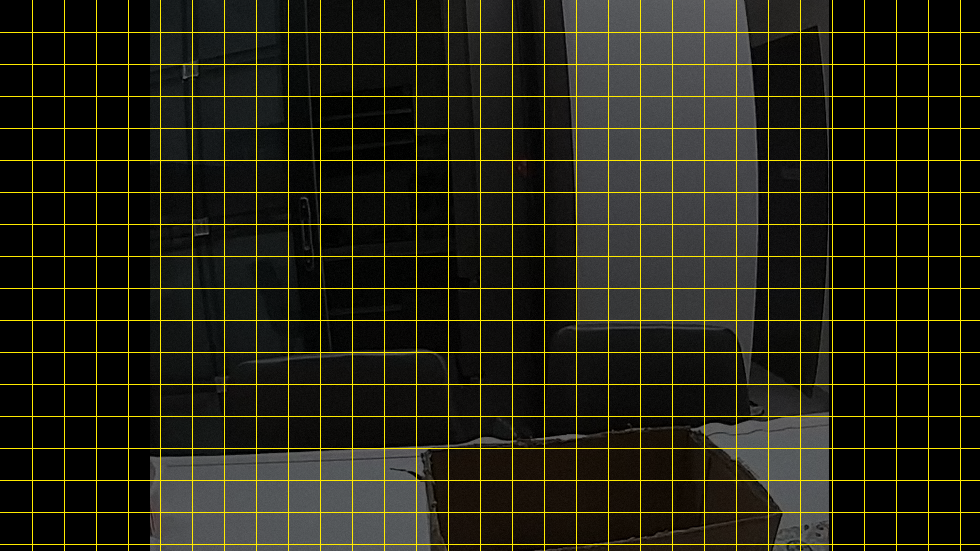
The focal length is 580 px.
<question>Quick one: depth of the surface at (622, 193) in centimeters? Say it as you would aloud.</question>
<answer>one hundred sixty-one centimetres</answer>
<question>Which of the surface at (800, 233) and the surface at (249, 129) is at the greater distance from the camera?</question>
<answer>the surface at (800, 233)</answer>
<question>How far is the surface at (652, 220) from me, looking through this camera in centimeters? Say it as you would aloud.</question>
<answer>one hundred sixty-three centimetres</answer>
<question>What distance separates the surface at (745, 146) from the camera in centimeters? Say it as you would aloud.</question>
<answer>one hundred sixty-three centimetres</answer>
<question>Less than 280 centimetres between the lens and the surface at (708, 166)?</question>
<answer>yes</answer>
